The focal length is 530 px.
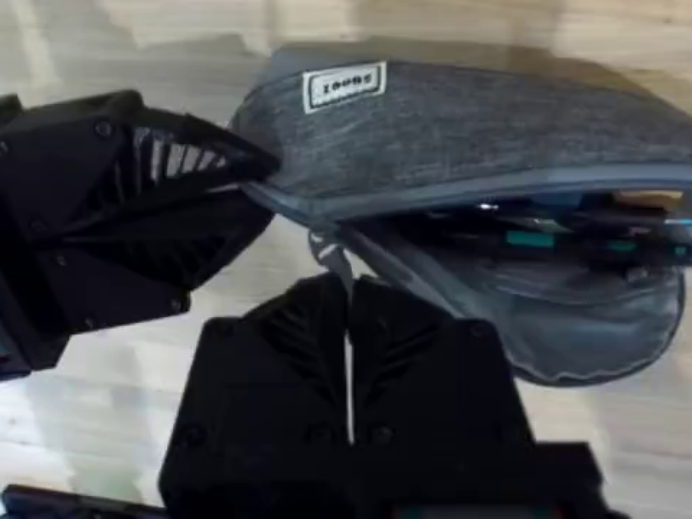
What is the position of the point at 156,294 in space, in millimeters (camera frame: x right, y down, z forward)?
(-77, 14, 214)

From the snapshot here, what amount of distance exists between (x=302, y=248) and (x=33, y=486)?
38.8cm

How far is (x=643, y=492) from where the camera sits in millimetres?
385

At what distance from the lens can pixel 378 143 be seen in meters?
0.22

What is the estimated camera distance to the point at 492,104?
210 mm

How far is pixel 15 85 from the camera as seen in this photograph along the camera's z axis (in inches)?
11.58

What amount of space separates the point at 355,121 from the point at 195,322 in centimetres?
20.5

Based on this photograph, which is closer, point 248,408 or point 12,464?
point 248,408

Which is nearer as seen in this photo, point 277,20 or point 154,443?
point 277,20

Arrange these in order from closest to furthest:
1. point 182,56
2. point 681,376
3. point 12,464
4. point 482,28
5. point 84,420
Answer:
point 482,28
point 182,56
point 681,376
point 84,420
point 12,464

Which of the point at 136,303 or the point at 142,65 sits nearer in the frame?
the point at 136,303

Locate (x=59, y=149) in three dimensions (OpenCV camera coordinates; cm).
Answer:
(-9.7, -3.8, 17.9)

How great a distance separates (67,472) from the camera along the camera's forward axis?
47.8cm

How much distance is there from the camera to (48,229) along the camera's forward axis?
19.4cm

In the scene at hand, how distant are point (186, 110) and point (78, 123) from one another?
0.12 meters

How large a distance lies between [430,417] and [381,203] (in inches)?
4.44

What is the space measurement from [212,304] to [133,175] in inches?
6.81

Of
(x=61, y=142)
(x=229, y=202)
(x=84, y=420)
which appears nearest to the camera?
(x=61, y=142)

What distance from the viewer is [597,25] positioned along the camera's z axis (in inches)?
9.34

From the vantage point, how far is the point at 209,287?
1.138 feet

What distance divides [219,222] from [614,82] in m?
0.20

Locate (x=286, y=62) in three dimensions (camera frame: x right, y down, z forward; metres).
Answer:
(-0.028, -0.093, 0.246)

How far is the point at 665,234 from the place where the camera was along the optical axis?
0.25 metres
